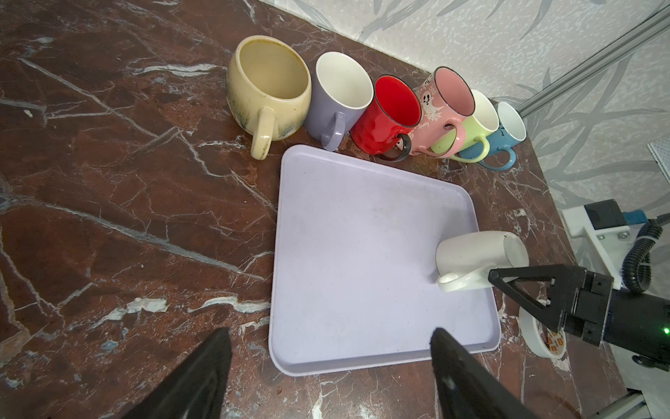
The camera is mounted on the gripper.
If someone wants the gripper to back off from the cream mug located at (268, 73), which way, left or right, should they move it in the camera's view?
right

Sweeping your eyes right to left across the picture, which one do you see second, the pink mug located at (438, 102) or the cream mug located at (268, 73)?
the cream mug

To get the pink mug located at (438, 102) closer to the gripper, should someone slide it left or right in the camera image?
left

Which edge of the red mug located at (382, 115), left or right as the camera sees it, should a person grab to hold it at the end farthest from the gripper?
right

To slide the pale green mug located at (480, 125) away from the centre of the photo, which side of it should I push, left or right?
left

